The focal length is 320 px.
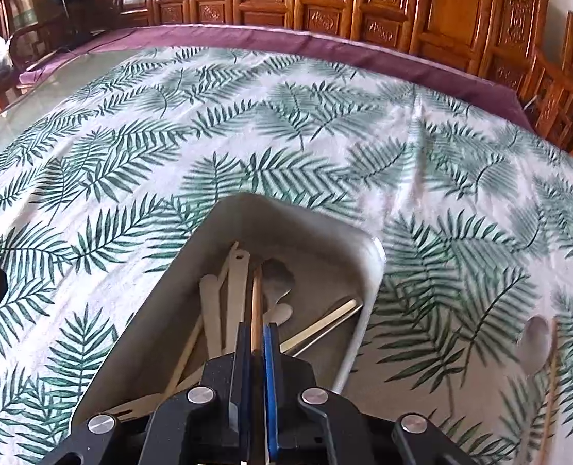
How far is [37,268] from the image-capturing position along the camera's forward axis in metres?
0.24

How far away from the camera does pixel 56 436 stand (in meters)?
0.15

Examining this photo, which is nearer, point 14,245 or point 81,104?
point 14,245

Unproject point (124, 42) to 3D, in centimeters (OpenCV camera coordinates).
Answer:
(-64.9, -81.4, 103.0)

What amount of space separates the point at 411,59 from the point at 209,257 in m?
1.02

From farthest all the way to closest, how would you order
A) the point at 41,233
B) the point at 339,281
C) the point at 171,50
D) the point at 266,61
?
1. the point at 171,50
2. the point at 266,61
3. the point at 41,233
4. the point at 339,281

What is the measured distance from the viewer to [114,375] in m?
0.15

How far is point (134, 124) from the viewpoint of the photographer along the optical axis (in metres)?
0.39

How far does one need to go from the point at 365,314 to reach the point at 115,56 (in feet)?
2.57

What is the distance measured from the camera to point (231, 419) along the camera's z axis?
7.0 cm

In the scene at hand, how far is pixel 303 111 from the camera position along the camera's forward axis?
0.41 m

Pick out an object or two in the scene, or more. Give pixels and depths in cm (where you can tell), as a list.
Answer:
- wooden chopstick (256,299)
- spoon (536,338)
- tray (156,299): 17.8 cm

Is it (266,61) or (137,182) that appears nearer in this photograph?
(137,182)

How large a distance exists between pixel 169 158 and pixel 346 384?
0.29 m

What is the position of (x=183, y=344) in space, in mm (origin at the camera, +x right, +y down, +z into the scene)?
(-70, 77, 201)

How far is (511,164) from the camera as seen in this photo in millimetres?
376

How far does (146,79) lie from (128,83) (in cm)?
3.6

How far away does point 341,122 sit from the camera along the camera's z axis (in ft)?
1.28
